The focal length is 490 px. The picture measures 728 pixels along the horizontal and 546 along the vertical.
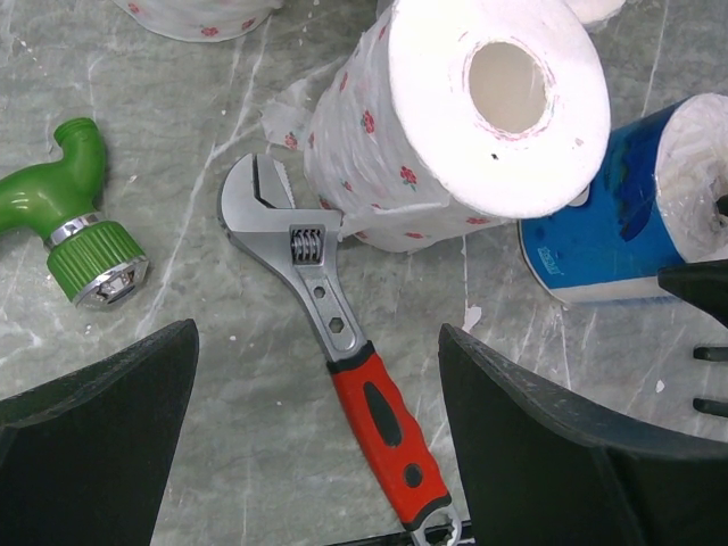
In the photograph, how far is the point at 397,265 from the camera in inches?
12.08

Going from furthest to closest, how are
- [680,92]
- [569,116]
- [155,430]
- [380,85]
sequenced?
[680,92]
[569,116]
[380,85]
[155,430]

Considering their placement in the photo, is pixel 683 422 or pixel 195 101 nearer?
pixel 195 101

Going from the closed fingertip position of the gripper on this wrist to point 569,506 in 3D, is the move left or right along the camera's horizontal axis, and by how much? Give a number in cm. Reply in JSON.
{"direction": "right", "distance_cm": 4.4}

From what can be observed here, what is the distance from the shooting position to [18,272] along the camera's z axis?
0.743 feet

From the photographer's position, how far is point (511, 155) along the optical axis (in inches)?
7.93

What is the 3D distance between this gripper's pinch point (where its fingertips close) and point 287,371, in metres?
0.134

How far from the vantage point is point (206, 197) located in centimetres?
26.5

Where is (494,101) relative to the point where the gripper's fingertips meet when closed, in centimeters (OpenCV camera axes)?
(6.8, -8.9, 5.6)

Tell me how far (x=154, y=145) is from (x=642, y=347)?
368mm

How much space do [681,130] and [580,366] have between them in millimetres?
170

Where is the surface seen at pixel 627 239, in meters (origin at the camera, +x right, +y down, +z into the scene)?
(0.142, -0.018, 0.273)

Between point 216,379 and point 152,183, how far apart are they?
11.0 centimetres

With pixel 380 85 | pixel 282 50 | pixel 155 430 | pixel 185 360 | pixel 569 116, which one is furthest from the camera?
pixel 282 50

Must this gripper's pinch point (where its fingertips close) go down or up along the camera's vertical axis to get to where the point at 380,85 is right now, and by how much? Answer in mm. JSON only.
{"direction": "up", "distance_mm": 91}

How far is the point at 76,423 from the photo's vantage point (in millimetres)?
76

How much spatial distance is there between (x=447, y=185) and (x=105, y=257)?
0.496ft

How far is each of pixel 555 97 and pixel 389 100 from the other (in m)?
0.077

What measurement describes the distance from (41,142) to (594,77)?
0.867 ft

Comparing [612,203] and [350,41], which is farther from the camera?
[350,41]

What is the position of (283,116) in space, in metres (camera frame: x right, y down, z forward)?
(-0.047, -0.091, 0.282)

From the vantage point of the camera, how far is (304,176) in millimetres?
287

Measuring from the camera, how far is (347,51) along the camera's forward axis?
307 millimetres

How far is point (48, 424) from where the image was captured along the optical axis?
6.9 cm

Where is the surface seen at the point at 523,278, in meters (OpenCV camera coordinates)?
(0.109, 0.004, 0.344)

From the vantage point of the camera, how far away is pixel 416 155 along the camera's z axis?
18.6 centimetres

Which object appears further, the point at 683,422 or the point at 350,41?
the point at 683,422
